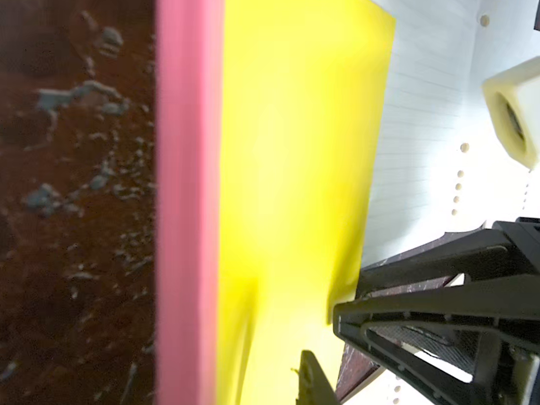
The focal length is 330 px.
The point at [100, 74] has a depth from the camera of 3 in.
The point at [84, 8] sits 3 in from the camera.
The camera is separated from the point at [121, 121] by 3 in.
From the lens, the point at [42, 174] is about 3 in away.
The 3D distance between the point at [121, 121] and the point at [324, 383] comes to 3 in.
